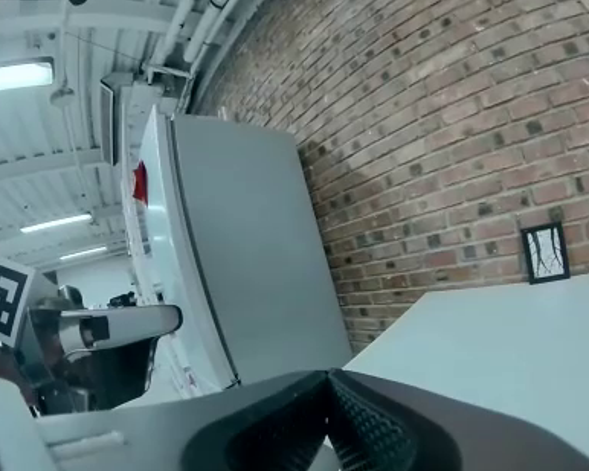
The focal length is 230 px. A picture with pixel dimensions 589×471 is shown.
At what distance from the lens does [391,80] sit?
656 millimetres

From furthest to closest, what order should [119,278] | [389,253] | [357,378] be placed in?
[119,278] → [389,253] → [357,378]

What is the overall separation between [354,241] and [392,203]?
221 millimetres

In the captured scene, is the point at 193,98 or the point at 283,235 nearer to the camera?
the point at 283,235

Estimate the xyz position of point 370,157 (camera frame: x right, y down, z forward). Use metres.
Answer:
(0.261, -0.282, 0.773)

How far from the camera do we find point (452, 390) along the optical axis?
0.224m

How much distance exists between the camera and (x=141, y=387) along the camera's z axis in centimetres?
17.6

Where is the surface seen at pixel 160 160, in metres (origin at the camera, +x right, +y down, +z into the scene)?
(-0.375, -0.211, 0.606)

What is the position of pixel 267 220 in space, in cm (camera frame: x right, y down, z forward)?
(-9.1, -5.2, 79.0)

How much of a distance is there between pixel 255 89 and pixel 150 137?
808mm

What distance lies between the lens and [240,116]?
1.390 meters

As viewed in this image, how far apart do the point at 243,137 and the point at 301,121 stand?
336 mm

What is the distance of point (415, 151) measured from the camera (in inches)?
25.22

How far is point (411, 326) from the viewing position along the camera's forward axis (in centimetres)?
47.4

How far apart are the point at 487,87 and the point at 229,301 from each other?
94.4 centimetres

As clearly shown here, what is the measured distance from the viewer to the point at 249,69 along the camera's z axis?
1255 millimetres

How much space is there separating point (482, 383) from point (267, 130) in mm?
978

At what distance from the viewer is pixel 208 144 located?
0.711 meters

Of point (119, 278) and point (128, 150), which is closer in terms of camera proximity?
point (128, 150)

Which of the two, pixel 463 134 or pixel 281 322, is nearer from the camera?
pixel 463 134

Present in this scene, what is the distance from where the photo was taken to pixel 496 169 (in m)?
0.467

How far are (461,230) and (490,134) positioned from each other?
0.287 m

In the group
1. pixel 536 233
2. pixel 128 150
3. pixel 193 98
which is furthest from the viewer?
pixel 193 98
